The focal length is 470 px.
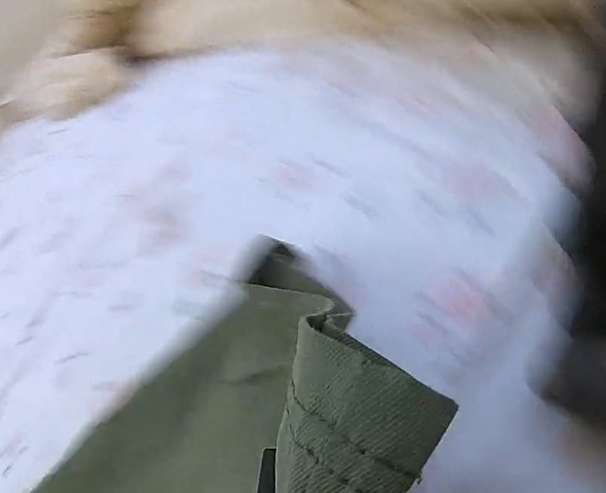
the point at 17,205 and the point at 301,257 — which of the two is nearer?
the point at 301,257

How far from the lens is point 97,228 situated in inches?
17.21

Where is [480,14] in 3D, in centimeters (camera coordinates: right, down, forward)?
(14.9, -20.6, 34.8)

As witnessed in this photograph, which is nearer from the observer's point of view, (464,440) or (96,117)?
(464,440)

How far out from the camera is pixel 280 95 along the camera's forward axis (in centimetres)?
43.1

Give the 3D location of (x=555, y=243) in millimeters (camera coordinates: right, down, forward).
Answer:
(123, -6, 207)

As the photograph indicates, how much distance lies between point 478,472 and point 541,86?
25.6 cm

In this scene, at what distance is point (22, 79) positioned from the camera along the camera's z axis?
112.7cm

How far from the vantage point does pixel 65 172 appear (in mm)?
602

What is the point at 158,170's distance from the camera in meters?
0.448

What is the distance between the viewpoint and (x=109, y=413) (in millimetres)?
272

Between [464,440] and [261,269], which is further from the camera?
[261,269]

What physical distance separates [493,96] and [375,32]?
0.168m

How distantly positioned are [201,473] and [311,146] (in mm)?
242

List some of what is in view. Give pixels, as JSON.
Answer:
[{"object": "hem", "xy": [351, 429]}]

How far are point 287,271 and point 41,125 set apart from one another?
0.948 metres

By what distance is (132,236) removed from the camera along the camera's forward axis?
39.3 centimetres

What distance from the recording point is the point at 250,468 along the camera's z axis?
0.651 feet
